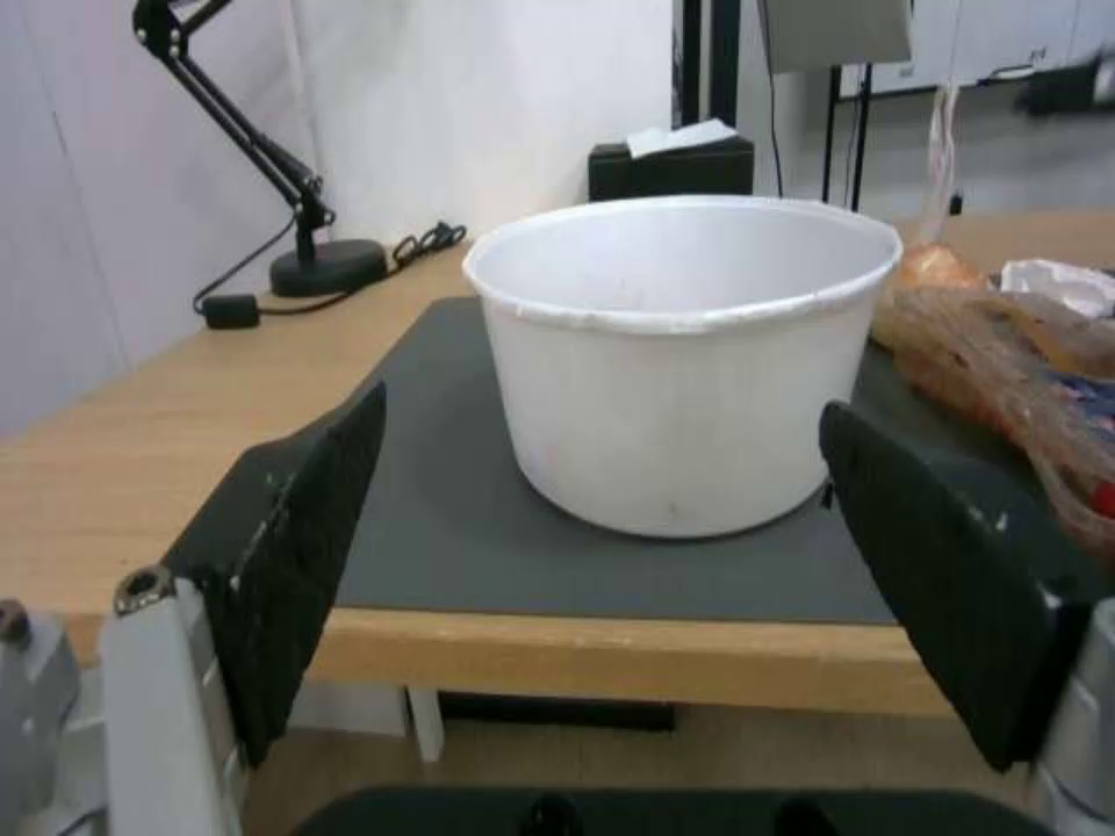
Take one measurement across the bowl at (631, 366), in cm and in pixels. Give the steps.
Real span ~ 17.1 cm
Endpoints: (495, 366), (857, 366)
Span in the image = 857 - 495 = 362 px
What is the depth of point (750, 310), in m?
0.213
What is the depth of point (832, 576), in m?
0.250
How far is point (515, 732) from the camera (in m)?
1.148
